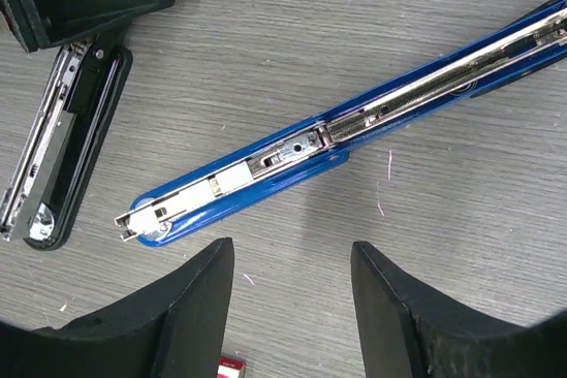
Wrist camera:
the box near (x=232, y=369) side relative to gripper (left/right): left
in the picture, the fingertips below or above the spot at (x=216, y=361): above
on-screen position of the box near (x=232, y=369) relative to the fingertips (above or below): below
